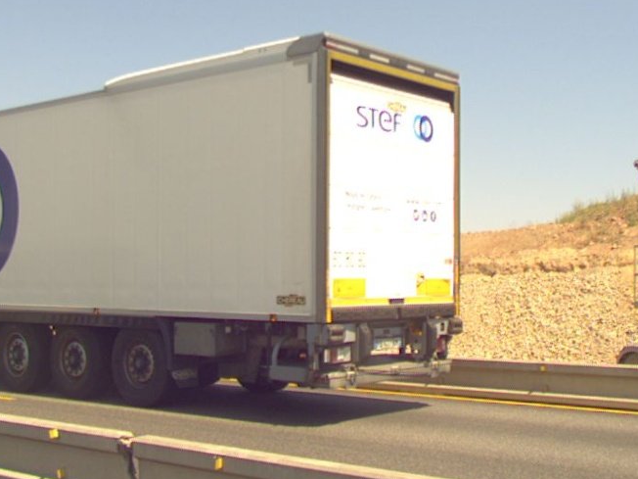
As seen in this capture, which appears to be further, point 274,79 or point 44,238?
point 44,238

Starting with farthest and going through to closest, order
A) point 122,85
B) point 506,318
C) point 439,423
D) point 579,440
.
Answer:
point 122,85 → point 506,318 → point 439,423 → point 579,440

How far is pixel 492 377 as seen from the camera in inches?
423

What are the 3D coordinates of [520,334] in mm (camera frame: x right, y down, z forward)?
(2226, 1030, 10959)

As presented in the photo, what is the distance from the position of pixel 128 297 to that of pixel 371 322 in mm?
3604

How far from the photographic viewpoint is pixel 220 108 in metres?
10.7

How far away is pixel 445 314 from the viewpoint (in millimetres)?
9846

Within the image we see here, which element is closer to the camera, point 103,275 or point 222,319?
point 222,319

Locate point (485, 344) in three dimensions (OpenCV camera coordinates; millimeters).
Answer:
(1816, 1123, 10778)

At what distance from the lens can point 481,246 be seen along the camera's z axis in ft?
34.6

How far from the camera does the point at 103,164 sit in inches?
472

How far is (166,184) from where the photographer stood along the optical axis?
11246mm

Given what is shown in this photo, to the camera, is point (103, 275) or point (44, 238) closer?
point (103, 275)

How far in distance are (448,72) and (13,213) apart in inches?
253

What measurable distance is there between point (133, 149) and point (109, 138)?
489 mm

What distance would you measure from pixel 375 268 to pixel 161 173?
10.6 feet

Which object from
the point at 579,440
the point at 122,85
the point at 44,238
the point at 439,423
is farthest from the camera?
the point at 44,238

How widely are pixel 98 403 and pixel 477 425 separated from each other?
503cm

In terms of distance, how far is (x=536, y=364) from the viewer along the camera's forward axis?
12.1 meters

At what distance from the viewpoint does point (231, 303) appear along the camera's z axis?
10539mm

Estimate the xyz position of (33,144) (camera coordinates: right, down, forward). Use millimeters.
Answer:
(-3842, -1241, 13012)

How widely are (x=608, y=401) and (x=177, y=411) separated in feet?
16.5

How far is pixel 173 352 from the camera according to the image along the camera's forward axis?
11.2 meters
